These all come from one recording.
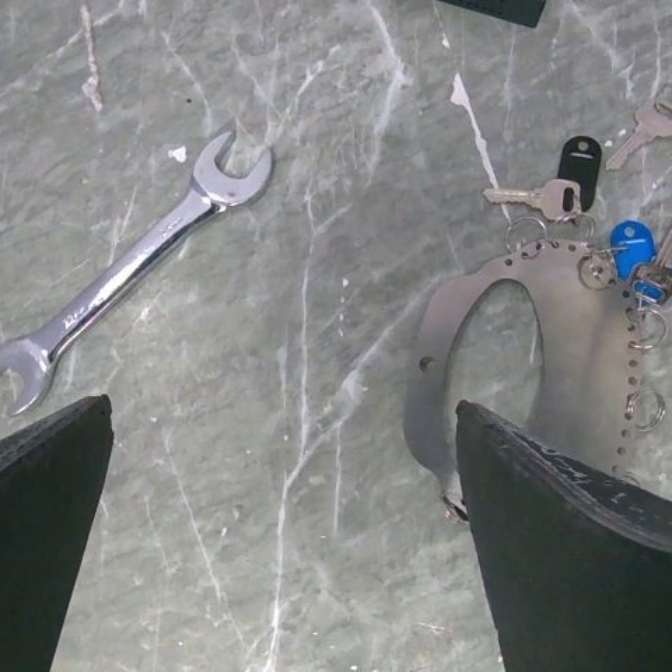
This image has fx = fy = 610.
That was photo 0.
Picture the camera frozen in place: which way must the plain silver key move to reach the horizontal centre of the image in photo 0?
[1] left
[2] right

[1] left

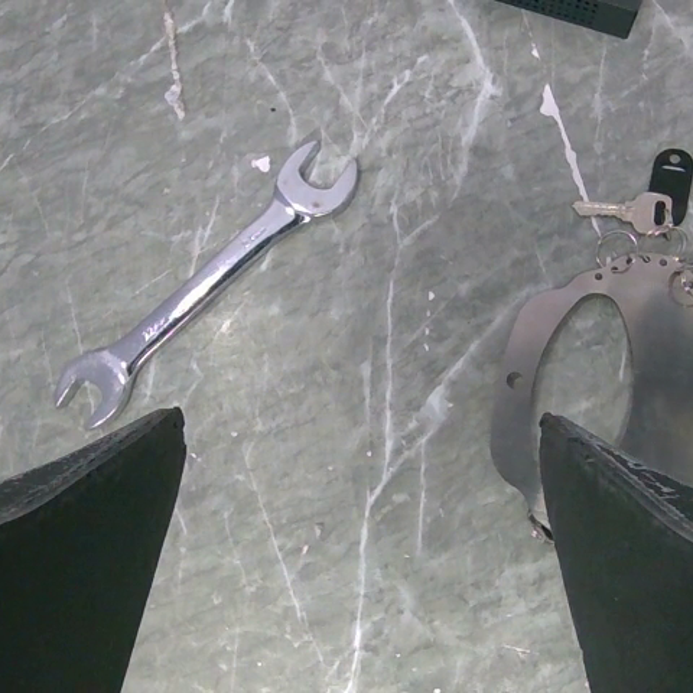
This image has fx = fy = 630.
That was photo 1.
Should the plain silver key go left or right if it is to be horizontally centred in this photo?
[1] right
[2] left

[2] left

